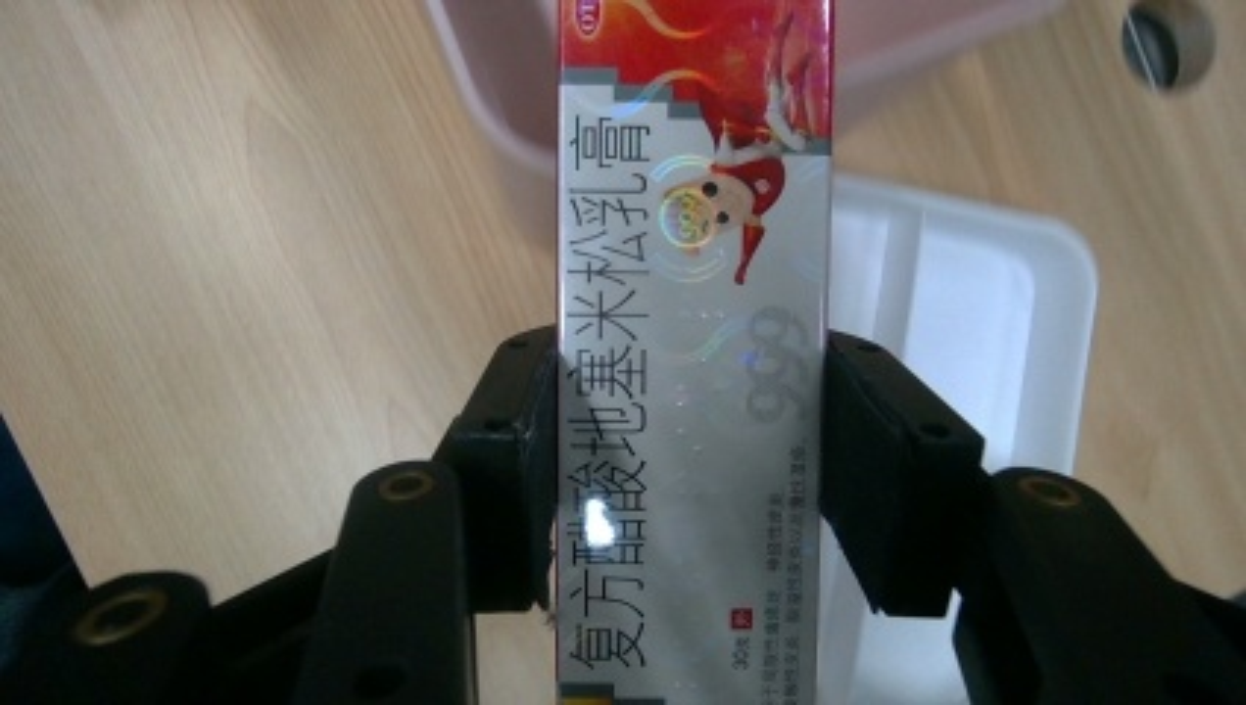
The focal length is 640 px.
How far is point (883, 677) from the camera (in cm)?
27.6
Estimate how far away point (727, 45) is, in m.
0.080
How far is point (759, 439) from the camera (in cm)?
8.3
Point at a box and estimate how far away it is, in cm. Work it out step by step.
Pixel: (694, 95)
Endpoints: (563, 351), (822, 353)
Span in the image = √((822 - 563)² + (353 - 351)²) = 259 px
True span ≈ 3.4 cm
Distance = focal length · true span / span in the image = 640 · 3.4 / 259 = 8.4 cm
